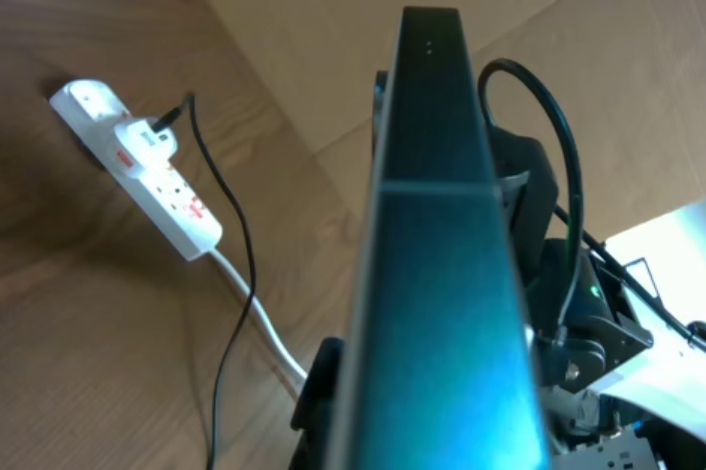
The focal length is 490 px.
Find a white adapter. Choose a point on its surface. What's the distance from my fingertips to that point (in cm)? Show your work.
Where the fingertips would meet: at (407, 442), depth ≈ 9.5 cm
White adapter: at (133, 150), depth ≈ 46.7 cm
Ahead = object depth − fingertip depth = 46.7 − 9.5 = 37.2 cm
Right of the fingertips ≈ -26.8 cm
Down from the fingertips ≈ -15.0 cm
Straight-line distance = √(ahead² + right² + down²) = √(37.2² + (-26.8)² + (-15.0)²) = 48.2 cm
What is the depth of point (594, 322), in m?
0.255
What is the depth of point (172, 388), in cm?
45.5
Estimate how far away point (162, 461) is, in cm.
41.5
